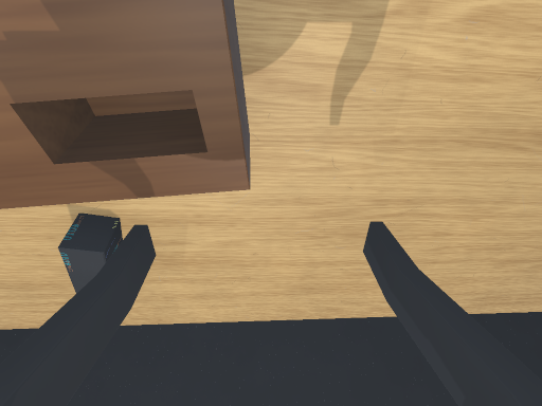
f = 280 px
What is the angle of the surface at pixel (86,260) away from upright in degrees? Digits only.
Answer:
90
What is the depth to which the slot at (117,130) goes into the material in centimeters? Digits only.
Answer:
4.4
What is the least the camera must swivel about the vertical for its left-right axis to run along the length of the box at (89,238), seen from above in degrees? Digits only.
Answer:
74
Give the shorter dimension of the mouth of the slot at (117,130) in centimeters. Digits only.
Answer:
2.7
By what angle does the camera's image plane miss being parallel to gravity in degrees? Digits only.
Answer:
46
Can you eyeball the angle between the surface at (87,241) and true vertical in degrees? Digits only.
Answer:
0
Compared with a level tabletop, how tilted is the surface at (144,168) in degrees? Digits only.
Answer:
0
